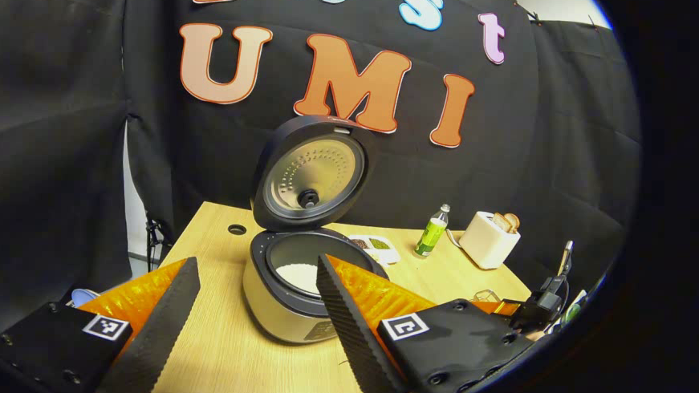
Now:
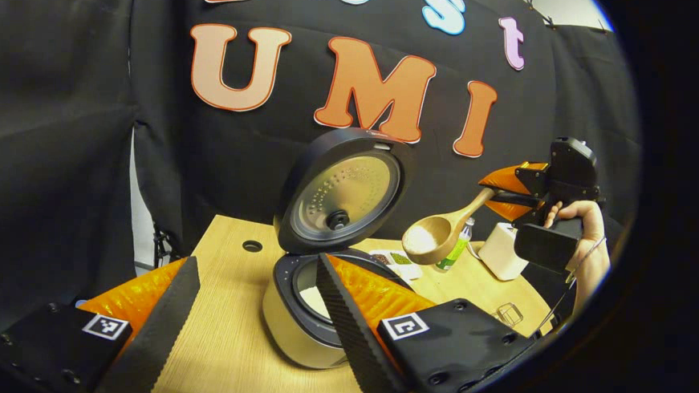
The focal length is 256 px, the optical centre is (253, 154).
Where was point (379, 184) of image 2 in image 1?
[345, 166]
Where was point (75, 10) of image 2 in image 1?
[72, 11]
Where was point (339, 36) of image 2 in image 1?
[318, 33]
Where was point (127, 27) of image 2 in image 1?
[120, 27]
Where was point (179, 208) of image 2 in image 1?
[170, 196]
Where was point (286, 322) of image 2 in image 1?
[263, 295]
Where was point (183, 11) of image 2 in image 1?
[173, 11]
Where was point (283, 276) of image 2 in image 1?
[259, 250]
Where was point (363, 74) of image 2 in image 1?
[339, 68]
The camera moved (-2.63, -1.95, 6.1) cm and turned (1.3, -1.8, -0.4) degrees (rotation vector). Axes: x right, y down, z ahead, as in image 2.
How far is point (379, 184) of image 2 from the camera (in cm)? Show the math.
Same point in image 1: (345, 166)
Lens distortion: too large to triangulate
Depth by eye ≈ 39.7 cm
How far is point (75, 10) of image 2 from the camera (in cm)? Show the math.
Same point in image 1: (72, 11)
Lens distortion: too large to triangulate
Depth by eye ≈ 47.5 cm
